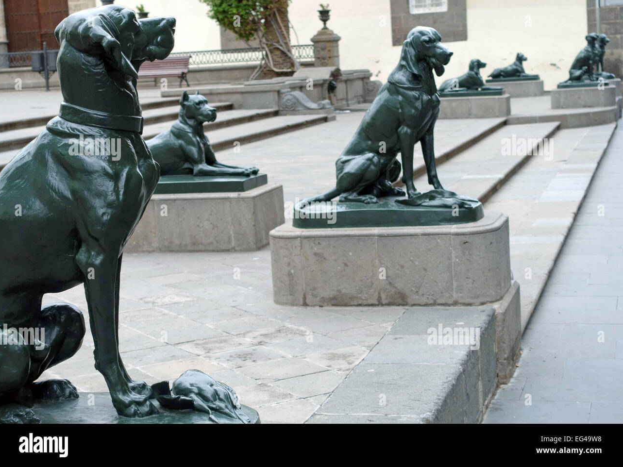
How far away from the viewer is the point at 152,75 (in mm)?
24431

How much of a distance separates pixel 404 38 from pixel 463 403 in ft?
80.4

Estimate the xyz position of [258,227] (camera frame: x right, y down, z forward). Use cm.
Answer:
(-45, -5, 723)

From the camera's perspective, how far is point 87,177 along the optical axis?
2357 millimetres

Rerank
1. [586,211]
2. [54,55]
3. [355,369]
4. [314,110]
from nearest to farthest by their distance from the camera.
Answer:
[355,369], [586,211], [314,110], [54,55]

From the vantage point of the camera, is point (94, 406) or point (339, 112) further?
point (339, 112)

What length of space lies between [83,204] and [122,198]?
0.35 feet

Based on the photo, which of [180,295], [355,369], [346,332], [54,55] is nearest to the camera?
[355,369]

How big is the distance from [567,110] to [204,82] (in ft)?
36.6

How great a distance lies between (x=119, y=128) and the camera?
7.83 feet

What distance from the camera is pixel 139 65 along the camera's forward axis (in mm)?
2558

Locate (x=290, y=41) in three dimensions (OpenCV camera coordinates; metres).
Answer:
(-0.62, -5.71, 25.31)

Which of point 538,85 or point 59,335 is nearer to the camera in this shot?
point 59,335

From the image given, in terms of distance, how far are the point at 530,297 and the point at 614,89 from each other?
1488 centimetres

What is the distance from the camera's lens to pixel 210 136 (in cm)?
1390

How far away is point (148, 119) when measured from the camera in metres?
15.0

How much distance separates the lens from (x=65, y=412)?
8.38 feet

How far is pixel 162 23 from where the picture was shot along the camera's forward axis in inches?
95.3

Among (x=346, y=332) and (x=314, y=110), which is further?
(x=314, y=110)

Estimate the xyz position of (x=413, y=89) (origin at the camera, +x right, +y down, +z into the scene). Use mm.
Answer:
(605, -854, 5052)

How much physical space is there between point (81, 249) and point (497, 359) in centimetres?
298

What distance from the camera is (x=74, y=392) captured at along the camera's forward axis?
106 inches

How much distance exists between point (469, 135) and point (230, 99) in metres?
5.59
